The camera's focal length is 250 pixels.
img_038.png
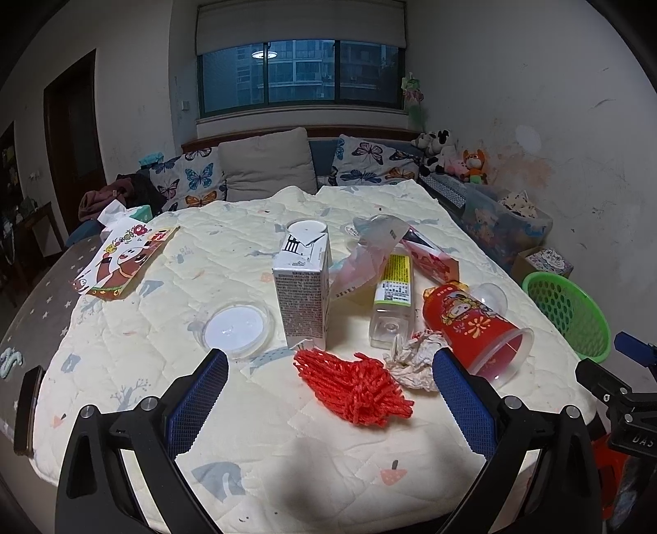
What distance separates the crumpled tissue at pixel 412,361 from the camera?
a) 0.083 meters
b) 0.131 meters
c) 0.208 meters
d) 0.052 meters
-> c
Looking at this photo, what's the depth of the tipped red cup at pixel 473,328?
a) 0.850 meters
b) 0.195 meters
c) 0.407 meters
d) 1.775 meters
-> b
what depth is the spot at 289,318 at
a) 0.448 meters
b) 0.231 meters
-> b
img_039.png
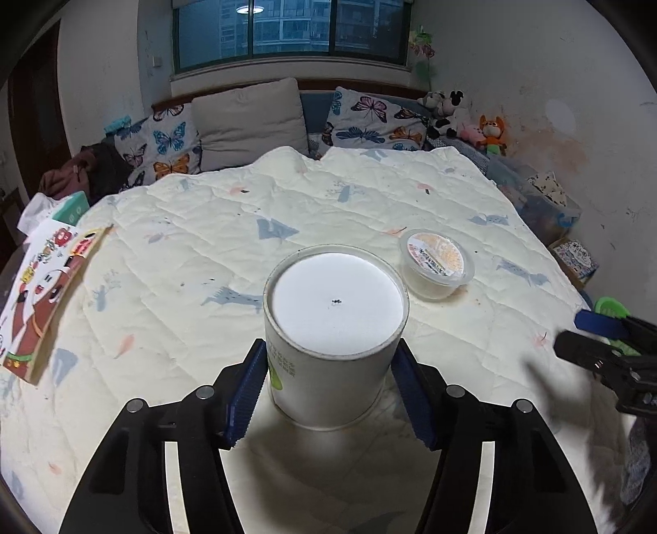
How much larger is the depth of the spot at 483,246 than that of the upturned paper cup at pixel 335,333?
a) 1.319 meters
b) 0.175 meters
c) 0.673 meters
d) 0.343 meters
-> b
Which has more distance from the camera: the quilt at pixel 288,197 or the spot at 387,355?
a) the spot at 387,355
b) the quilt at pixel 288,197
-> b
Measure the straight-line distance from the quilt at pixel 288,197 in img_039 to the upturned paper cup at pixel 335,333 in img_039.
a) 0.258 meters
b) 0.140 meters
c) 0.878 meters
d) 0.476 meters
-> a
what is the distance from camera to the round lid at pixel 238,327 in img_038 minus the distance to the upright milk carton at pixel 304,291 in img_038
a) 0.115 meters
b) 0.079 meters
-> b
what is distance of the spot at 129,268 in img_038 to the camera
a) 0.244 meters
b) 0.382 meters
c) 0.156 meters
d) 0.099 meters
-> b
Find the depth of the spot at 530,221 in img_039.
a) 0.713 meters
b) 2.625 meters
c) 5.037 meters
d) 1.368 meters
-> a
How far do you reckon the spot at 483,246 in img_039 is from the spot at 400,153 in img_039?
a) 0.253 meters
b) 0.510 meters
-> a
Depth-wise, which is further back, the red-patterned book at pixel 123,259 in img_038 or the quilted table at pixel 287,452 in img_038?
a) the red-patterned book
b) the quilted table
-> a
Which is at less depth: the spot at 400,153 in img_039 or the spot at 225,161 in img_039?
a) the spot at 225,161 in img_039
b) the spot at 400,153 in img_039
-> b
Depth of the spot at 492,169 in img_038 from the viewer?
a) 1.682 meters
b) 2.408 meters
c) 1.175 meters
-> c
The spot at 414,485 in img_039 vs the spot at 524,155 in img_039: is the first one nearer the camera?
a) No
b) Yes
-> b
